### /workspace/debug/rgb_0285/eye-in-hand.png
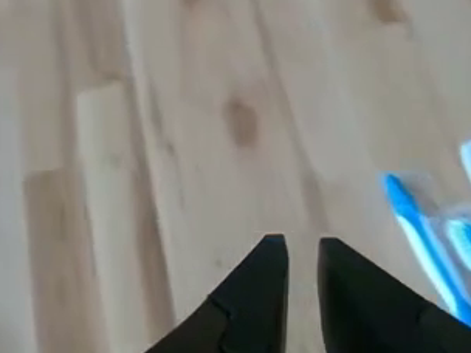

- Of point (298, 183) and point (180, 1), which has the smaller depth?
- Point (298, 183).
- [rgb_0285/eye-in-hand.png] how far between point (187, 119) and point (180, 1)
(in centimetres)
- 9.2 centimetres.
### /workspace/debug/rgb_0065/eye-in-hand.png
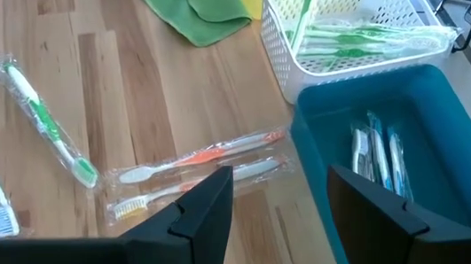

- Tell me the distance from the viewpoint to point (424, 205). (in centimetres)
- 31.4 centimetres.
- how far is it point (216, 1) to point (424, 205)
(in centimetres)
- 37.0 centimetres.
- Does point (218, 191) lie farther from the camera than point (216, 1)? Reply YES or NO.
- NO.
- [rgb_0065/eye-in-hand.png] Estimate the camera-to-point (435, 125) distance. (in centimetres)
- 33.2 centimetres.
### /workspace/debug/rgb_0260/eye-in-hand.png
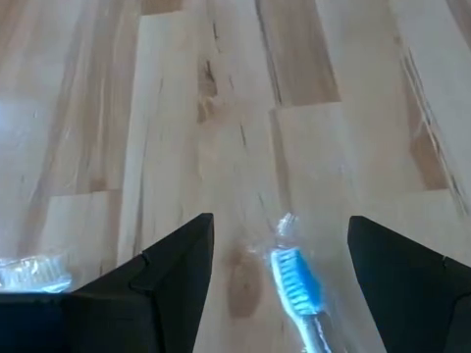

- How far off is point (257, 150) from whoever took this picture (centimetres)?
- 18.3 centimetres.
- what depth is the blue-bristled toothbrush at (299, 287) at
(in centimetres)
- 13.8 centimetres.
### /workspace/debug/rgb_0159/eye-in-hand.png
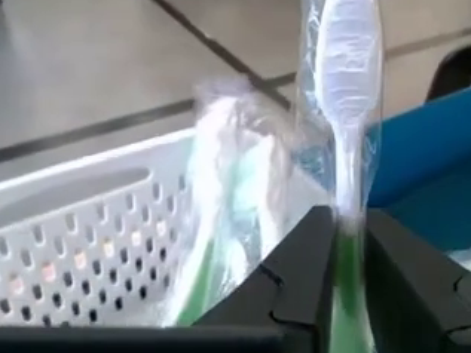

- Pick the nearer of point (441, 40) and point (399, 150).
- Point (399, 150).
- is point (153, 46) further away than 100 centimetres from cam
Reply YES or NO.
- YES.
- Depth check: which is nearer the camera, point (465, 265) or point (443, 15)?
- Point (465, 265).
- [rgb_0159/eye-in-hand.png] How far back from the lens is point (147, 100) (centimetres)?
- 195.3 centimetres.
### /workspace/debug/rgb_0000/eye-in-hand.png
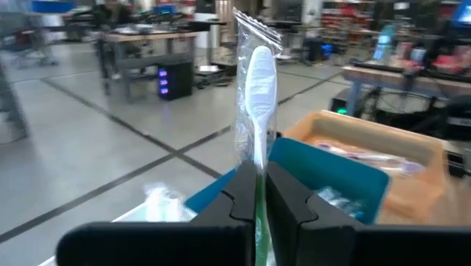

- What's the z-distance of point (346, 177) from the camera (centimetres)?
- 38.2 centimetres.
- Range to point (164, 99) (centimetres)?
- 336.8 centimetres.
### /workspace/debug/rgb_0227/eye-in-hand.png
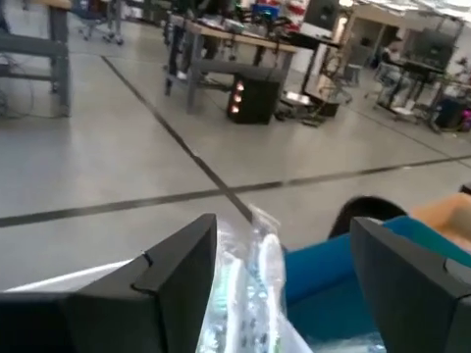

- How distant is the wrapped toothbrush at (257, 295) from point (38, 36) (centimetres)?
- 323.1 centimetres.
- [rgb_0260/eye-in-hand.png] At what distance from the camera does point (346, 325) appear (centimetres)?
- 13.8 centimetres.
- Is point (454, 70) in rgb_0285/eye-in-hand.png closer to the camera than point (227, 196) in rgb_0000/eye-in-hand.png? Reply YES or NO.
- NO.
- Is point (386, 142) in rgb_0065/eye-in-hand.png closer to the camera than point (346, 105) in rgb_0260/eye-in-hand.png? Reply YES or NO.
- NO.
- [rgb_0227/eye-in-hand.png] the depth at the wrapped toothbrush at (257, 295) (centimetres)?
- 16.2 centimetres.
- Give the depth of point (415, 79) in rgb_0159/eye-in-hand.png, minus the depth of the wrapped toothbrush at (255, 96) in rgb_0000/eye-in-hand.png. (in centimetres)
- 212.7 centimetres.
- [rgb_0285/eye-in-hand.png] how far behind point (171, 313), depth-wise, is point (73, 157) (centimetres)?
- 4.5 centimetres.
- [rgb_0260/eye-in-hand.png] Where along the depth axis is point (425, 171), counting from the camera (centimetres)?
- 16.4 centimetres.
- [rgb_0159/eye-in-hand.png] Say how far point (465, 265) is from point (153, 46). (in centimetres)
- 223.5 centimetres.
